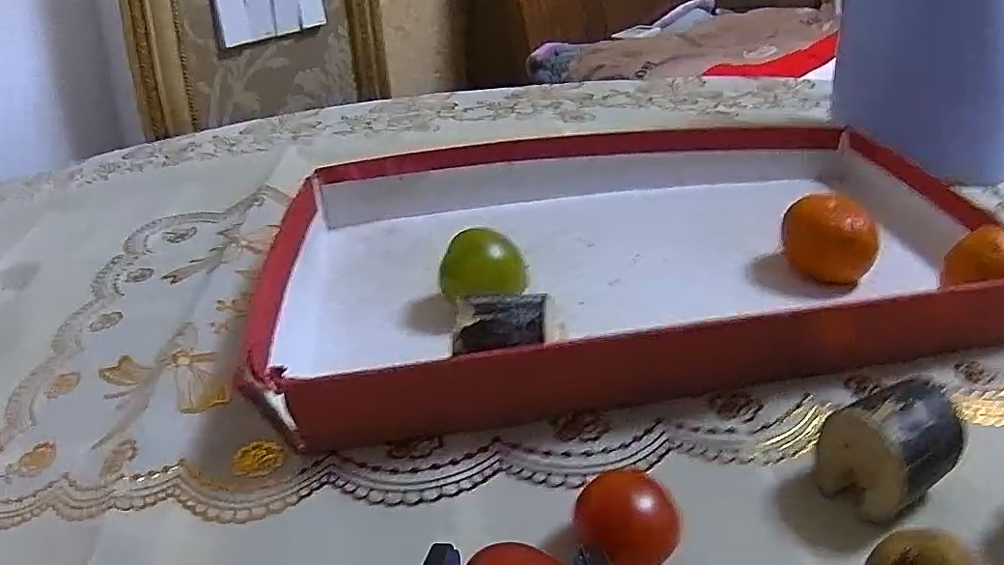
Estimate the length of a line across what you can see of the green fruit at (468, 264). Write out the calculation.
Physical size ≈ 3.3 cm
Edge pixels: (439, 269), (521, 256)
Size in the image = √((521 - 439)² + (269 - 256)²) = 83 px
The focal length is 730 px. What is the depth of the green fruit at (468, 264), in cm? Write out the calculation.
Distance = focal length × physical size / size in the image = 730 × 3.3 / 83 = 29.0 cm
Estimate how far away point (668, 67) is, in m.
1.079
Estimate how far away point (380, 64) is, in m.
1.065
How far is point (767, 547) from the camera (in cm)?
18.8
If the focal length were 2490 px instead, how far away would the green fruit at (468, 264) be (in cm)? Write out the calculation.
Distance = focal length × physical size / size in the image = 2490 × 3.3 / 83 = 99.0 cm
